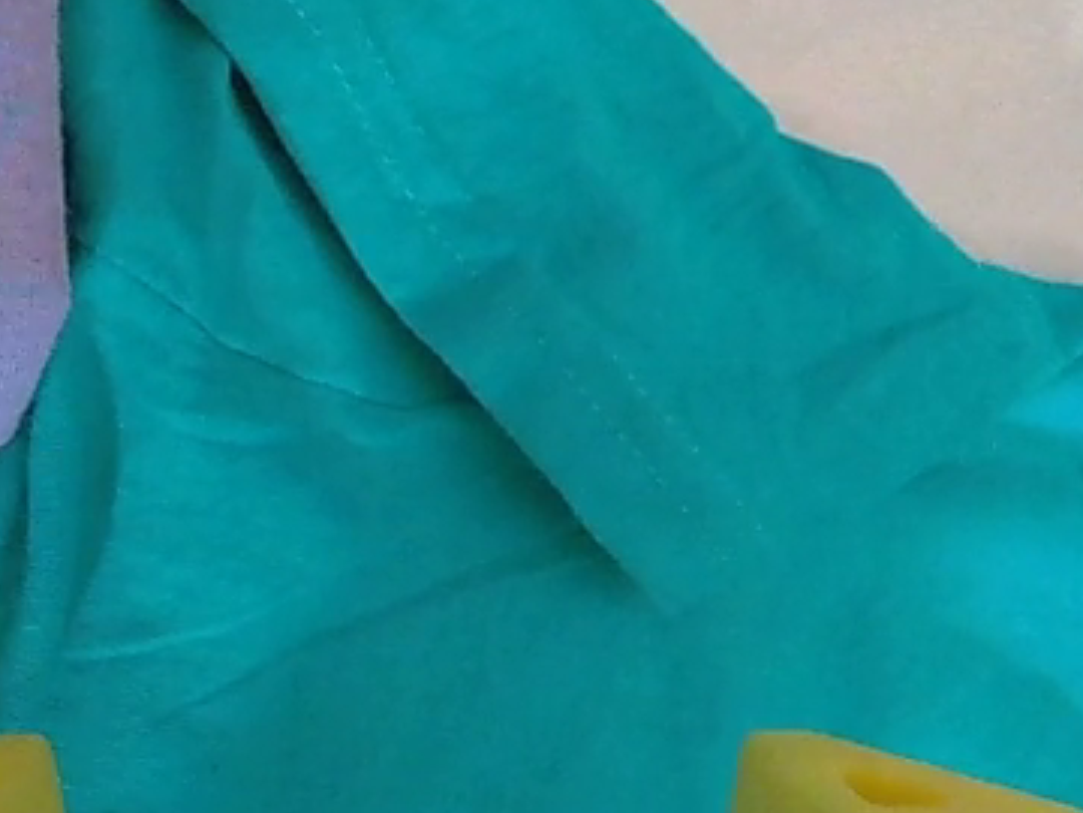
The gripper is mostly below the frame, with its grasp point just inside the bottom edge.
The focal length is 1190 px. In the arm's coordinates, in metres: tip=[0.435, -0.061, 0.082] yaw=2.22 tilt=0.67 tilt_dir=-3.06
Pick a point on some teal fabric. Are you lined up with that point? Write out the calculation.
Teal fabric: pixel (518, 432)
Where the gripper would land, going straight down: (213, 683)
Error right in the picture: about 0.037 m
Error up in the picture: about 0.031 m
Picture right, in the arm's axes = (cos(yaw), sin(yaw)) = (cos(2.22), sin(2.22)) = (-0.605, 0.797)
Picture up, in the arm's axes = (-sin(yaw), cos(yaw)) = (-0.797, -0.605)
Move = error right * picture right + error up * picture up = 0.037 * (-0.605, 0.797) + 0.031 * (-0.797, -0.605) = (-0.047, 0.011) m
New position = tip + move = (0.435, -0.061) + (-0.047, 0.011) = (0.388, -0.050) m
Distance to move = sqrt((-0.047)^2 + 0.011^2) = 0.048 m
Lined up (within 0.02 m)? 0.048 >= 0.02, so no
